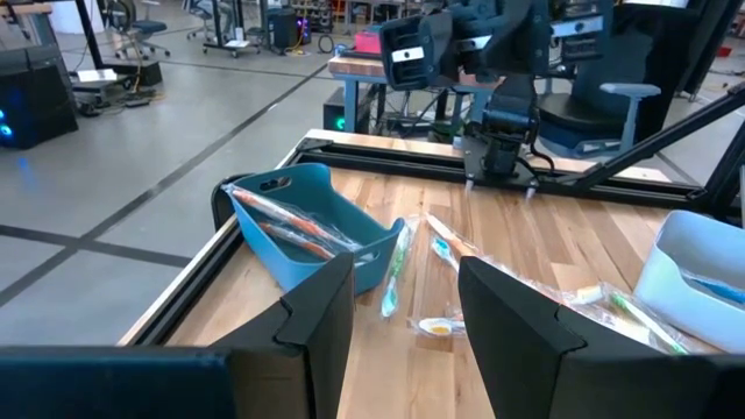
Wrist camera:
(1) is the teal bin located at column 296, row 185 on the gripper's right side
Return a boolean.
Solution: False
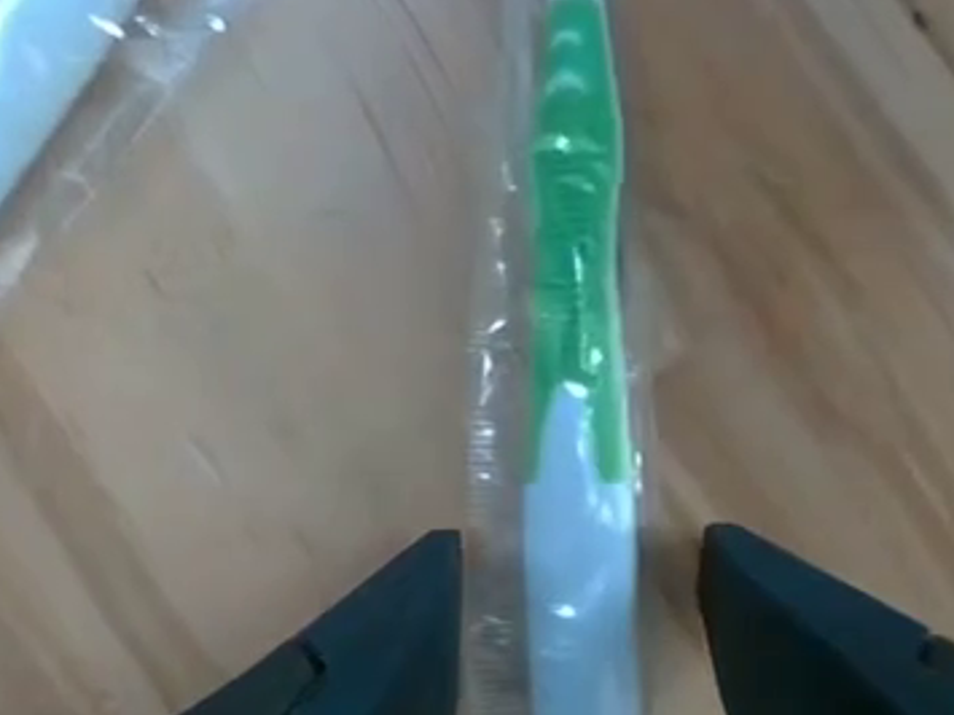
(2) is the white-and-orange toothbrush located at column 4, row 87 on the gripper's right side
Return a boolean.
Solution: False
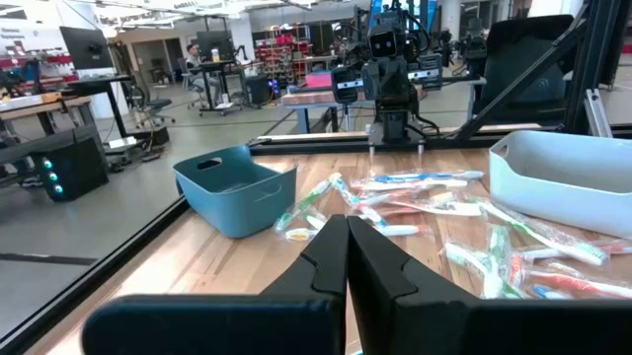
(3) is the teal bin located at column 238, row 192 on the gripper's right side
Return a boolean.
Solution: False
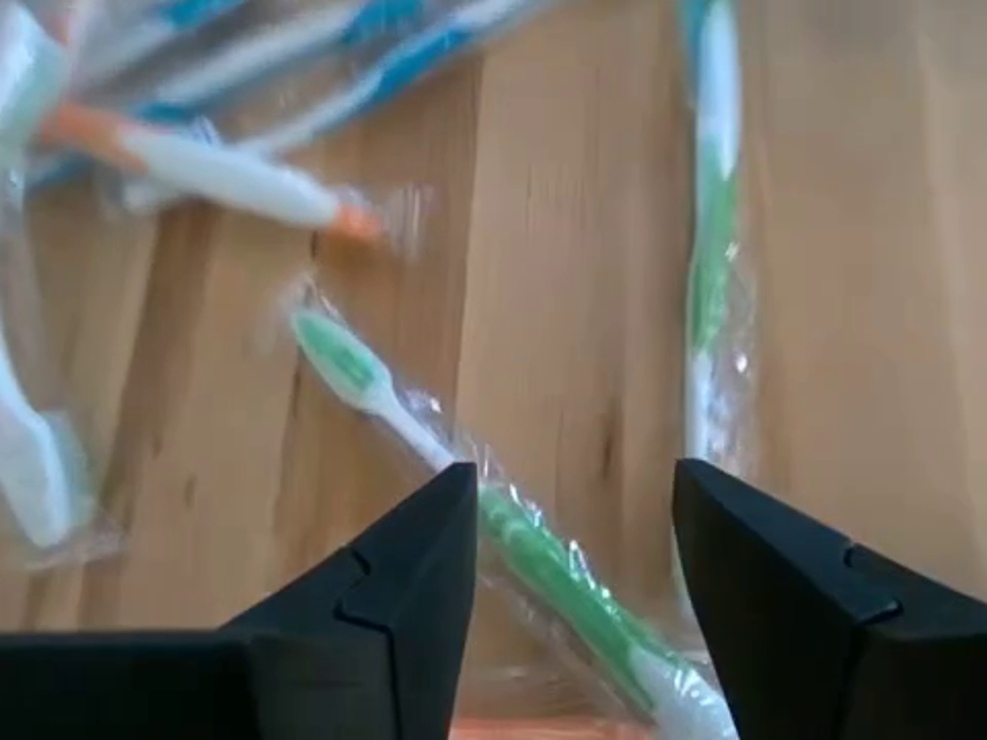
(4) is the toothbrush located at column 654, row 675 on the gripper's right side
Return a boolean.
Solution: True
